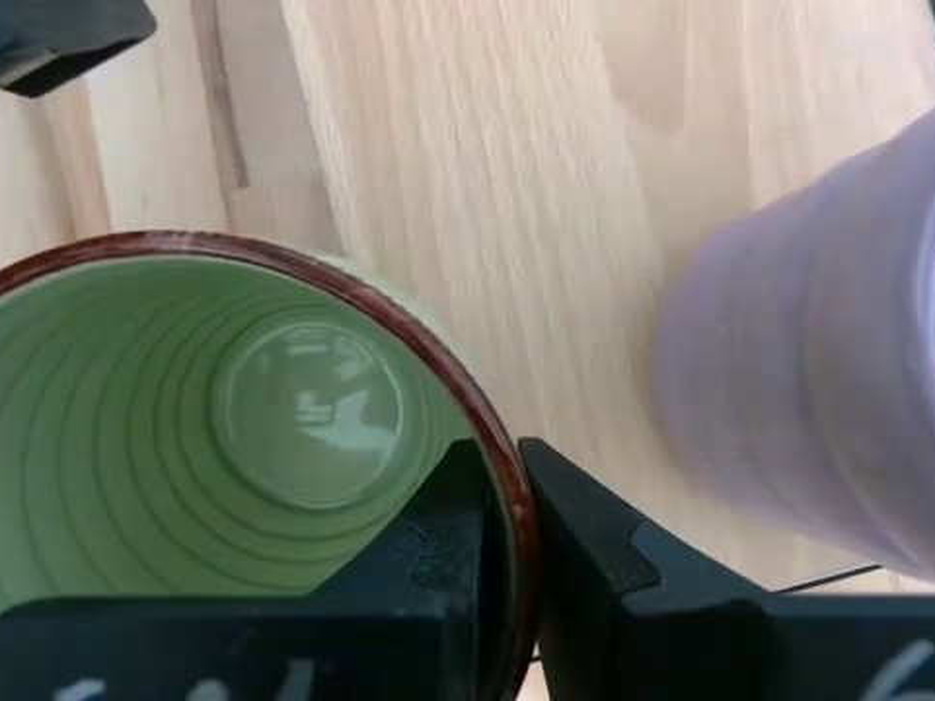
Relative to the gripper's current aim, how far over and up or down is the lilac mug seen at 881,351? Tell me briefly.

54mm right and 23mm up in the tool frame.

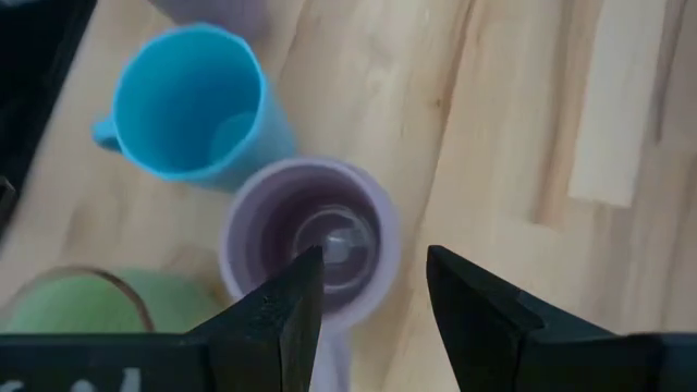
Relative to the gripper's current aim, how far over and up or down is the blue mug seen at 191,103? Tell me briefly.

114mm left and 32mm up in the tool frame.

